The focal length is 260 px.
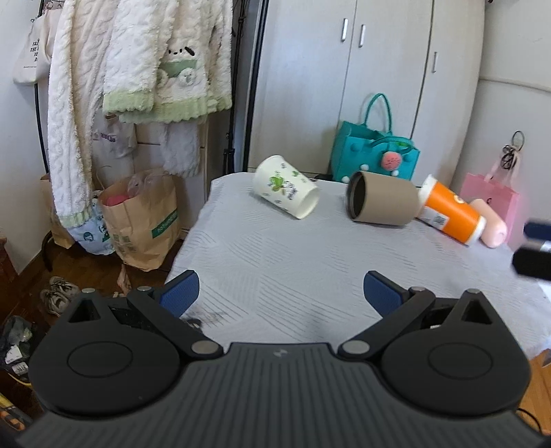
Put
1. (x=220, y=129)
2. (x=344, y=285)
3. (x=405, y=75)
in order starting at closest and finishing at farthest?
(x=344, y=285) → (x=405, y=75) → (x=220, y=129)

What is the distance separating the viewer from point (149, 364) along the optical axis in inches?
1.93

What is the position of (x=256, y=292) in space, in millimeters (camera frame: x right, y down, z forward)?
(-21, 76, 237)

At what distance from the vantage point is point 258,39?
22.73 inches

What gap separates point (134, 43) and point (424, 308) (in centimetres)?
59.7

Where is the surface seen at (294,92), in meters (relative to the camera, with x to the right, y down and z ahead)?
(0.061, -0.449, 0.879)

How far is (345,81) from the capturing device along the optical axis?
0.868 metres

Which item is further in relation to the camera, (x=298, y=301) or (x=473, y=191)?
(x=473, y=191)

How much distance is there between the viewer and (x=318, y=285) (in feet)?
0.848

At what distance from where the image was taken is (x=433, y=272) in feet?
0.970

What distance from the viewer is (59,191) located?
0.540 meters

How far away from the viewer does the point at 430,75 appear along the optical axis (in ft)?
2.802

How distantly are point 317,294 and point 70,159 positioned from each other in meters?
0.721

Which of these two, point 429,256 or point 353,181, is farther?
point 353,181

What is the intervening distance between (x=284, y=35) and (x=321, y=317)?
91.4cm

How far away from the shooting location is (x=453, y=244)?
0.365 m

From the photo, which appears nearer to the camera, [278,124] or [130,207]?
[130,207]

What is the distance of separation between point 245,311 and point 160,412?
0.608ft

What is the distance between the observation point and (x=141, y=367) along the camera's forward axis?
0.047 meters

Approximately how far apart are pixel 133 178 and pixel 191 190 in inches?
12.62

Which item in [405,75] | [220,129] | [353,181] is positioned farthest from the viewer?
[220,129]

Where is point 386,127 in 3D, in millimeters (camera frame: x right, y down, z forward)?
(443, -352, 952)

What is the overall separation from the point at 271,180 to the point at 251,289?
0.166 m
